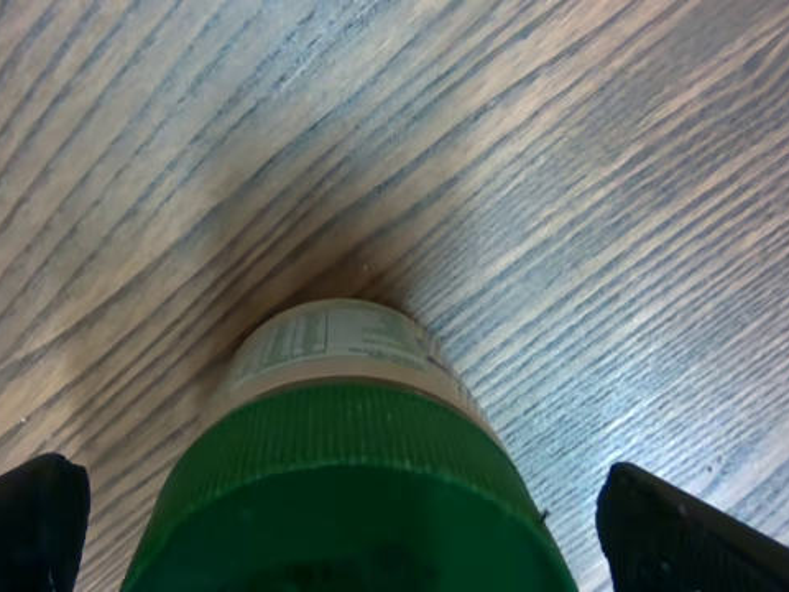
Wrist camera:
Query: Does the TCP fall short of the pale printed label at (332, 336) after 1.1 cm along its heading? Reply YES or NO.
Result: YES
